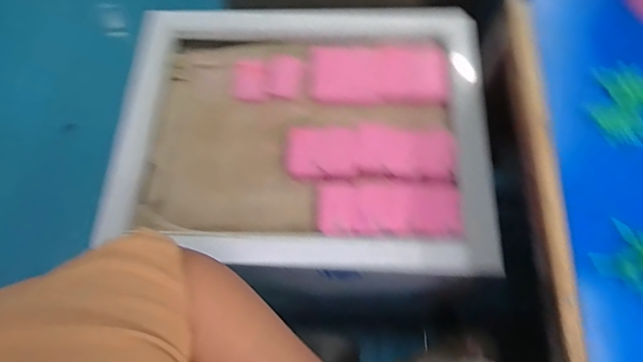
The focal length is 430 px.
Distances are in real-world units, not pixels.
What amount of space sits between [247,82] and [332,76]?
0.131m

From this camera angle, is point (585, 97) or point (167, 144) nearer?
point (585, 97)

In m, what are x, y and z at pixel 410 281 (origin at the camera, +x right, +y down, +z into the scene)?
(0.141, 0.159, 0.687)

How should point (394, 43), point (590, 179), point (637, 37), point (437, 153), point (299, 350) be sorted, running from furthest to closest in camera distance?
point (394, 43) → point (437, 153) → point (637, 37) → point (590, 179) → point (299, 350)

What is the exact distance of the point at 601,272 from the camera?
0.362 m

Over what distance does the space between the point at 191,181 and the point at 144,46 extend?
0.749 ft

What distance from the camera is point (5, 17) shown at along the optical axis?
5.546ft

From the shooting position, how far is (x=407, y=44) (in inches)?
26.44

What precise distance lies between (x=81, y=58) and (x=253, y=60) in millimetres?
1466

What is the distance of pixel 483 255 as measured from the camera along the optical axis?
0.511 m

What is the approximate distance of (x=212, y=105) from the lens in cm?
63.5

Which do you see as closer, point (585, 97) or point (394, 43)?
point (585, 97)

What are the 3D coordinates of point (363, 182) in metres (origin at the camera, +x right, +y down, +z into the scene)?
(0.057, 0.002, 0.583)

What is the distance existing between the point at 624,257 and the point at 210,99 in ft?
1.742

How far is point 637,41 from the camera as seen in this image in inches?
18.02

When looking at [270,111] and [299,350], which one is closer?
[299,350]

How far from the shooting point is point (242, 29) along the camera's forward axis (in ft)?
2.244

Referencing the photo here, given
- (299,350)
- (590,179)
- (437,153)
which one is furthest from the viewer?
(437,153)

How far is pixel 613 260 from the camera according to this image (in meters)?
0.357

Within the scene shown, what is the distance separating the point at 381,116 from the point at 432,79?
0.318ft

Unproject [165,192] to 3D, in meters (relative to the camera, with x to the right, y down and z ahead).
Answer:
(-0.218, 0.016, 0.609)

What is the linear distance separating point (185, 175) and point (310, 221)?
0.191 meters

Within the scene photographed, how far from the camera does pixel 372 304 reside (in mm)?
1049
